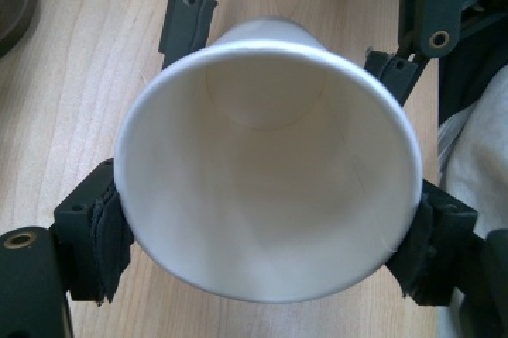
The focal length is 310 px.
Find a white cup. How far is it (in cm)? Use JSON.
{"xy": [270, 169], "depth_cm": 12.6}
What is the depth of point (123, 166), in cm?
7.5
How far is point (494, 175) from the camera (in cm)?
18.9
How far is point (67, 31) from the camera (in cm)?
17.9
